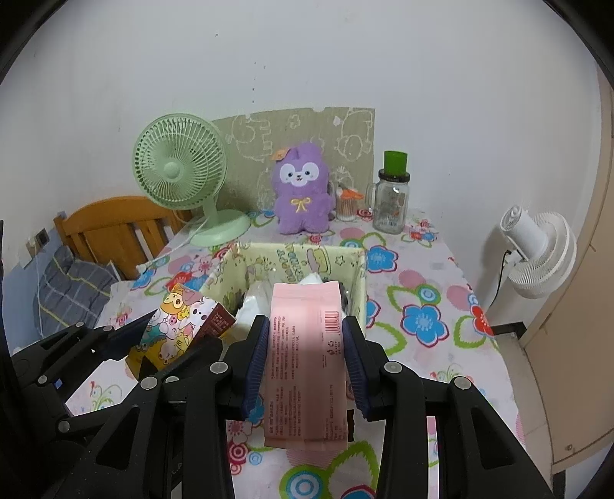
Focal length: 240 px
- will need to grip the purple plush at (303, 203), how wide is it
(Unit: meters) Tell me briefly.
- About 0.124 m, judging by the image.
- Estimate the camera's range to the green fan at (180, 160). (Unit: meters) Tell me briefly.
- Looks like 0.372 m.
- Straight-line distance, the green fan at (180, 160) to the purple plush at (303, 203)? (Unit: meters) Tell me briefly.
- The distance is about 0.280 m.
